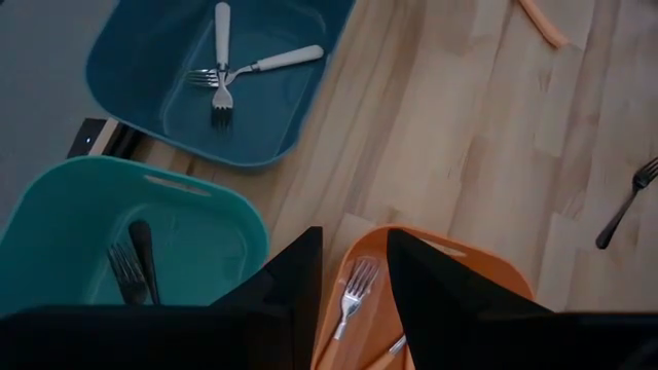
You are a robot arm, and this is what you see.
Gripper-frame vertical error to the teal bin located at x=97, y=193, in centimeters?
For the arm to point straight at the teal bin located at x=97, y=193, its up/down shift in the end effector's frame is 5.1 centimeters down.
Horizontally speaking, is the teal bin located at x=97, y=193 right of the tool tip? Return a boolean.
false
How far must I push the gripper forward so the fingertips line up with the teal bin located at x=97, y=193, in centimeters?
Estimated 18.2 centimeters.
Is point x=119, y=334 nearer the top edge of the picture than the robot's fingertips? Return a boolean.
False.
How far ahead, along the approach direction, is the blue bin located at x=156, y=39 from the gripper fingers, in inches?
10.6 inches along the approach axis.
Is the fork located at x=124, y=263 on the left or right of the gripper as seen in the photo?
Left, as far as I can tell.
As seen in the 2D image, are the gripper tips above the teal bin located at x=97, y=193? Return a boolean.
False.
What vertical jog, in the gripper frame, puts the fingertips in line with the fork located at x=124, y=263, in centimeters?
For the arm to point straight at the fork located at x=124, y=263, its up/down shift in the end effector's frame is 13.6 centimeters down.
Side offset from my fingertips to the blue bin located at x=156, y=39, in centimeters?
18.8 centimeters left to line up with the blue bin located at x=156, y=39.
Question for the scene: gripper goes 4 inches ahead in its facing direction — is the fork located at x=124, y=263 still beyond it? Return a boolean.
true
